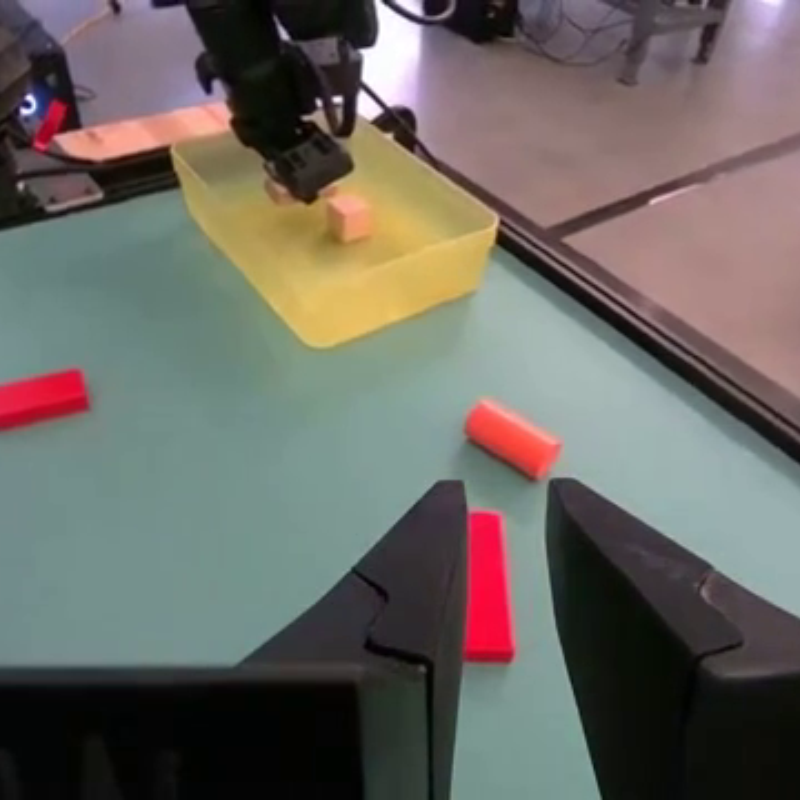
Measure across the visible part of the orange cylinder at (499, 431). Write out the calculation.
Actual span ≈ 6.6 cm
Endpoints: (470, 414), (553, 464)
Span in pixels = √((553 − 470)² + (464 − 414)²) = 97 px
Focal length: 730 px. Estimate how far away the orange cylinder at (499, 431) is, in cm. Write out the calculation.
Depth = focal length × actual span ÷ span in pixels = 730 × 6.6 ÷ 97 = 49.7 cm
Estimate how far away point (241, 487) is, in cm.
45.9
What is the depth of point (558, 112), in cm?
314.5
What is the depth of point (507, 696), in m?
0.38
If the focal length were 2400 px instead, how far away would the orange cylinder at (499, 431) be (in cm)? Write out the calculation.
Depth = focal length × actual span ÷ span in pixels = 2400 × 6.6 ÷ 97 = 163.3 cm
